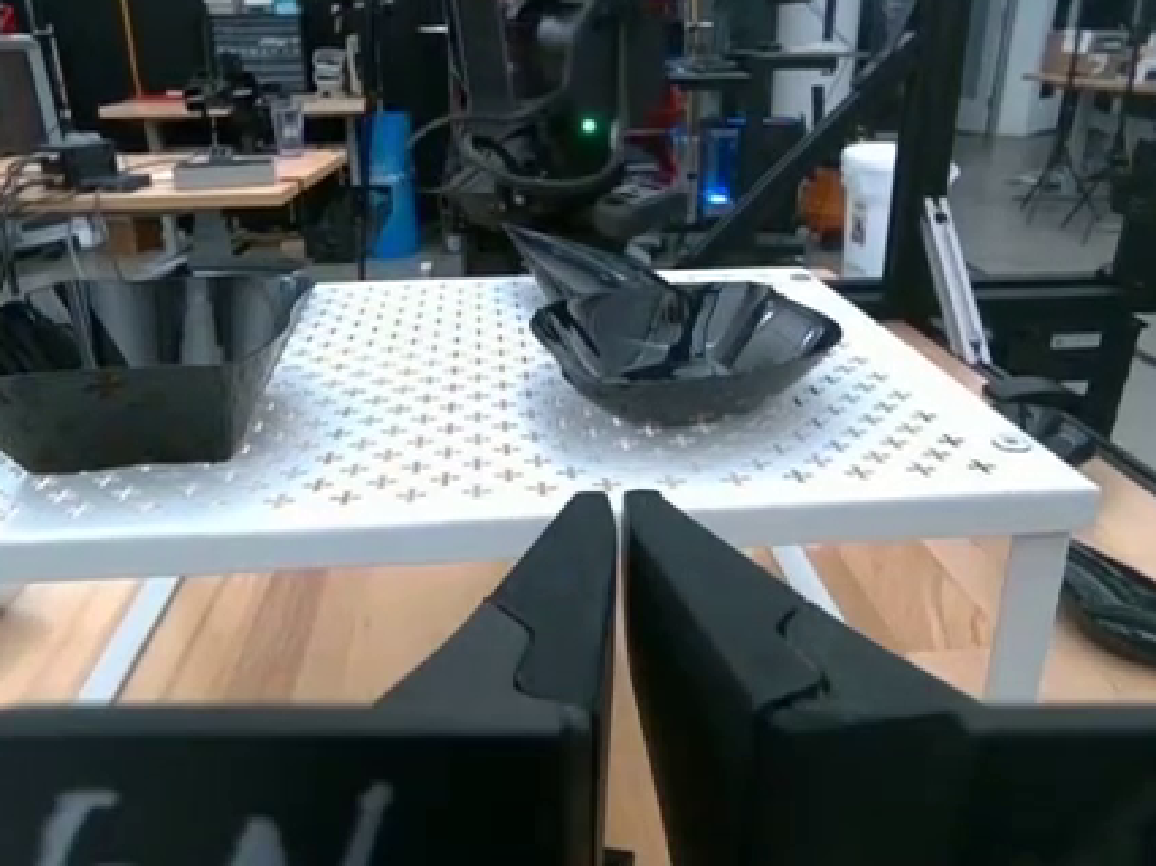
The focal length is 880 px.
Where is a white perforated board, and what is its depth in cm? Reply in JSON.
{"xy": [430, 441], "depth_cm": 24.4}
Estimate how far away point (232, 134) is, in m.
2.49
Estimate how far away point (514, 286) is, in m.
0.39
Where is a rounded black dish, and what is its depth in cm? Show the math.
Location: (633, 337)
Endpoints: (557, 363), (836, 343)
Apparent span = √((836 − 557)² + (363 − 343)²) = 280 px
Physical span ≈ 8.0 cm
Depth = focal length × physical span ÷ apparent span = 880 × 8.0 ÷ 280 = 25.1 cm
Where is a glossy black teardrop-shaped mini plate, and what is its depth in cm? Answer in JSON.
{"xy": [1127, 612], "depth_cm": 36.3}
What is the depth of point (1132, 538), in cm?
43.4
